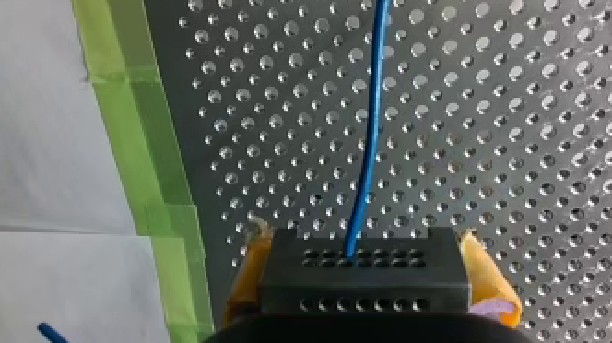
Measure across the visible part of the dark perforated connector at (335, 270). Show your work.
True span ≈ 4.3 cm
Edges: (264, 272), (465, 269)
Apparent span = √((465 - 264)² + (272 - 269)²) = 201 px
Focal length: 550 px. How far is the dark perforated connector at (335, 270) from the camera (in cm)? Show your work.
Distance = focal length × true span / apparent span = 550 × 4.3 / 201 = 11.8 cm
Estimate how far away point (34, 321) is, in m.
0.489
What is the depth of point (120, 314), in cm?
46.7
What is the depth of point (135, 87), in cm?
38.3
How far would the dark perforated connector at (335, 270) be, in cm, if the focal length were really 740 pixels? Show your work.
Distance = focal length × true span / apparent span = 740 × 4.3 / 201 = 15.8 cm
